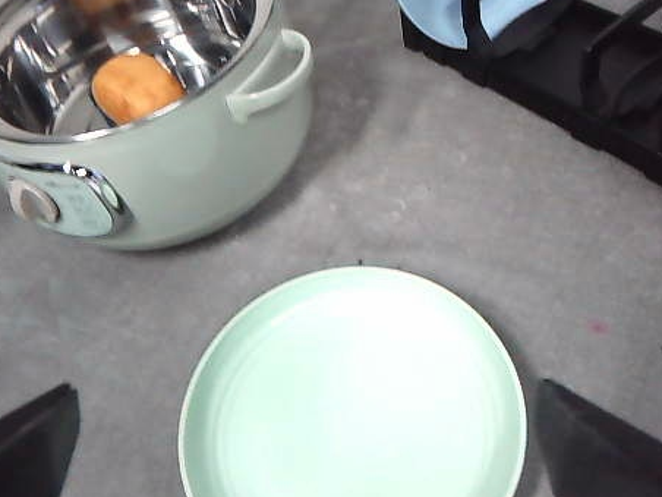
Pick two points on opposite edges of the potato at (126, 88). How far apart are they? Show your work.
Physical span ≈ 6.0 cm
Edge pixels: (97, 103), (165, 69)
Apparent span = √((165 - 97)² + (103 - 69)²) = 76 px
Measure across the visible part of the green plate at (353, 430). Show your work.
Physical span ≈ 19.9 cm
Edge pixels: (179, 431), (526, 431)
Apparent span = 526 - 179 = 347 px
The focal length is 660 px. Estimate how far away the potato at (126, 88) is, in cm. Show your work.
Depth = focal length × physical span / apparent span = 660 × 6.0 / 76 = 52.1 cm
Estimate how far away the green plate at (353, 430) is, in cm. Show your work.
Depth = focal length × physical span / apparent span = 660 × 19.9 / 347 = 37.9 cm
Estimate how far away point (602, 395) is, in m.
0.384
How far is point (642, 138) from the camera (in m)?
0.461
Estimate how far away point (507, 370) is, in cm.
38.5
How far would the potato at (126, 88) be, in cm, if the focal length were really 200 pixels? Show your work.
Depth = focal length × physical span / apparent span = 200 × 6.0 / 76 = 15.8 cm
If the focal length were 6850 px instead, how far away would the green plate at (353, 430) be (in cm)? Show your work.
Depth = focal length × physical span / apparent span = 6850 × 19.9 / 347 = 392.8 cm
